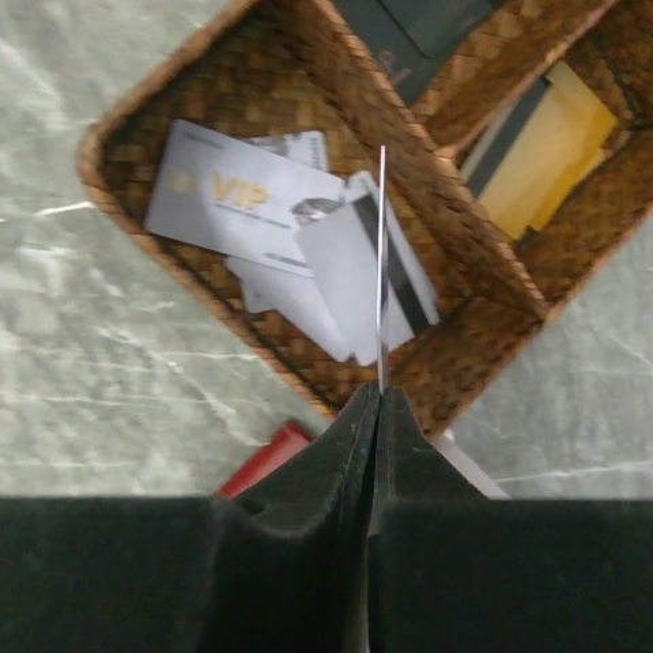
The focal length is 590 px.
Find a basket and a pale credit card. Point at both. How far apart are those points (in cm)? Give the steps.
Basket: pixel (274, 74), depth ≈ 28.6 cm
Pale credit card: pixel (237, 196), depth ≈ 28.7 cm
Offset across the image ≈ 6.2 cm
Depth offset = 28.7 − 28.6 = 0.1 cm
Distance = √(offset across the image² + depth offset²) = √(6.2² + 0.1²) = 6.2 cm
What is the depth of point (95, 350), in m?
0.286
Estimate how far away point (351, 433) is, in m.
0.108
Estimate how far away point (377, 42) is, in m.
0.299
